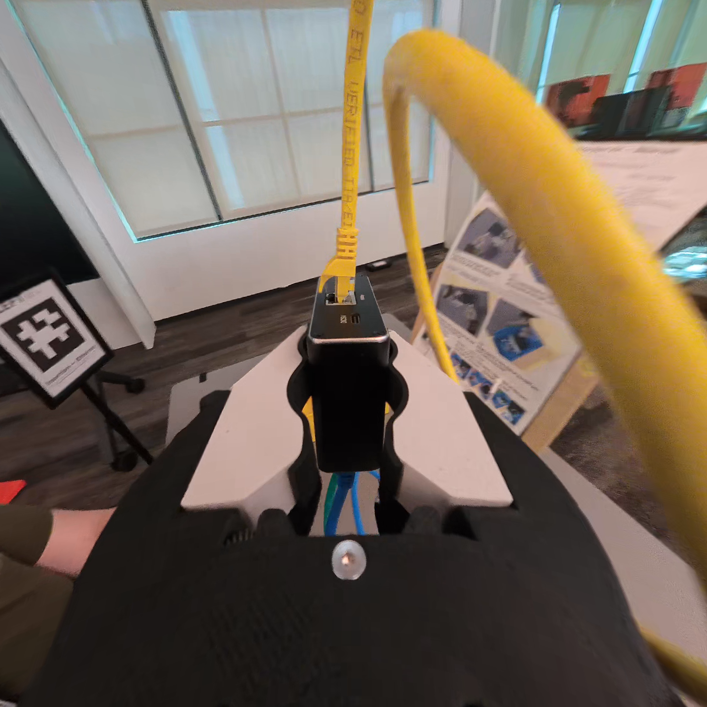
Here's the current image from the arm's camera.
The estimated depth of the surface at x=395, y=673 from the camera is 4 cm.
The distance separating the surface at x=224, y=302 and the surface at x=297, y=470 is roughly 334 cm.
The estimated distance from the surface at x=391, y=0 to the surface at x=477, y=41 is 78 cm.
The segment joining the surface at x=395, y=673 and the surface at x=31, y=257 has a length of 175 cm.
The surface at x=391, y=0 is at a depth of 241 cm.
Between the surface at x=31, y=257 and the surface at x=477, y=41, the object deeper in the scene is the surface at x=477, y=41.
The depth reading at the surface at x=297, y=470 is 7 cm.
